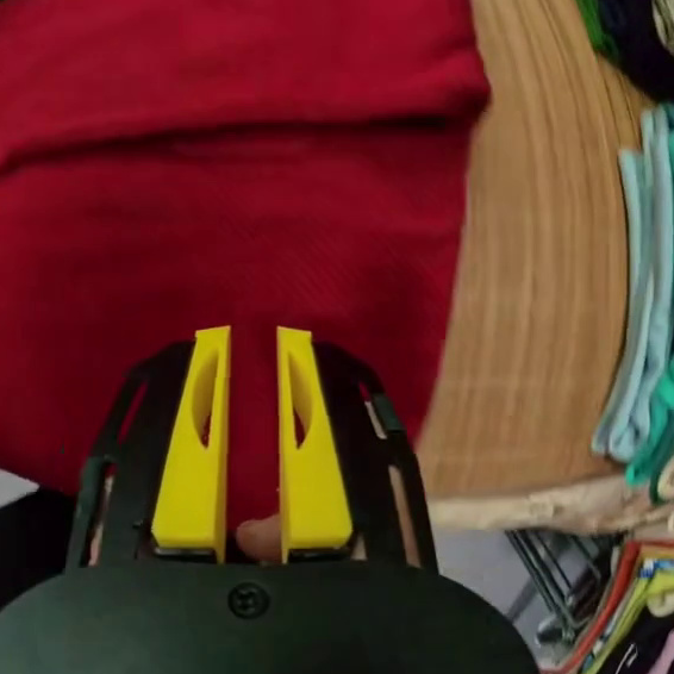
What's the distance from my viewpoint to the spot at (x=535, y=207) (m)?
It's roughly 0.217 m from the lens.
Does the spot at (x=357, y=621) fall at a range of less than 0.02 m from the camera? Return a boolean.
False
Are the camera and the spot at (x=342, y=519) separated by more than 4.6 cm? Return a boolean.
True
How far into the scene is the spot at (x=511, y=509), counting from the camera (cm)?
Its depth is about 26.3 cm.
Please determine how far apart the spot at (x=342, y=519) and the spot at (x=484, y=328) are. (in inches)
Straight line: 7.9 in.
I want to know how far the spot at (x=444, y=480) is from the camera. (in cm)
Its depth is about 24.9 cm.
